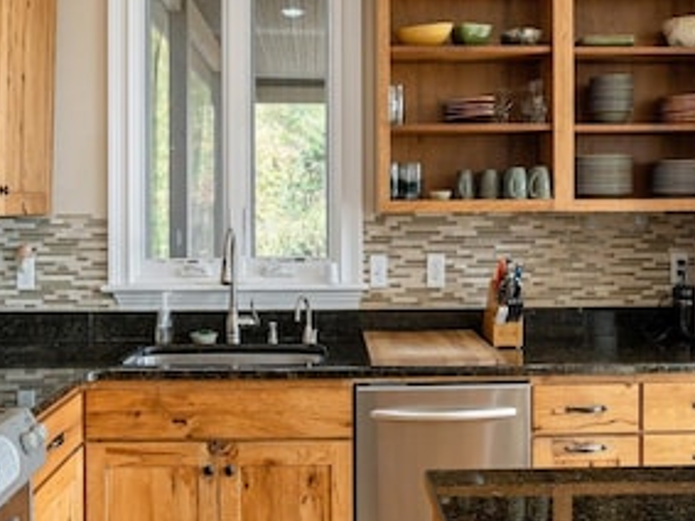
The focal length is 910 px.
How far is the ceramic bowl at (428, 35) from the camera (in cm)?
314.9
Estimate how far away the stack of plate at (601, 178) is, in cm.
317.2
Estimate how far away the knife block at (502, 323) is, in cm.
306.6
